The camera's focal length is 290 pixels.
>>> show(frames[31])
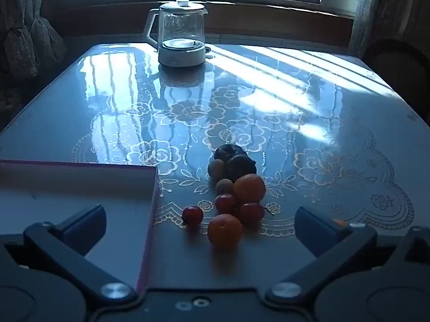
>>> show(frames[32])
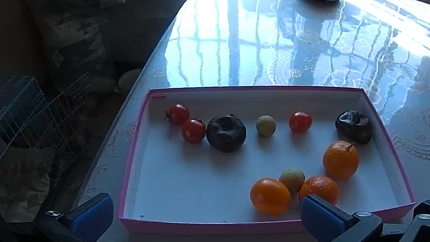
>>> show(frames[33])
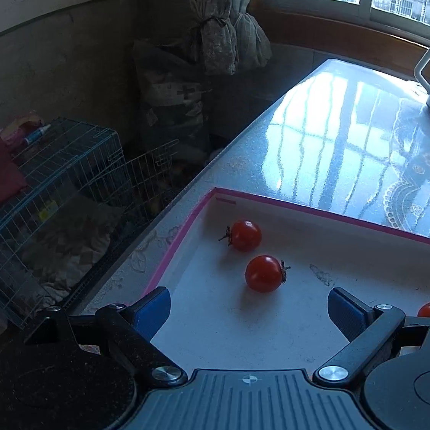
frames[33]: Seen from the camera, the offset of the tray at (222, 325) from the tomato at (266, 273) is 0.03 meters to the left, 0.04 meters down and 0.01 meters back.
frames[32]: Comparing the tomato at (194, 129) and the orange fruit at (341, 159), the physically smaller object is the tomato.
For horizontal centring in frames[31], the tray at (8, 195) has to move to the right.
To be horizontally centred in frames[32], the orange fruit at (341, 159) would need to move left.
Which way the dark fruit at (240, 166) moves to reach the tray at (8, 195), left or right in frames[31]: left.
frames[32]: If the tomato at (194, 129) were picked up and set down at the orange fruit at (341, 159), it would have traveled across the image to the right.
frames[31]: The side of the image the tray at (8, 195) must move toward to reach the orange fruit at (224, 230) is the right.
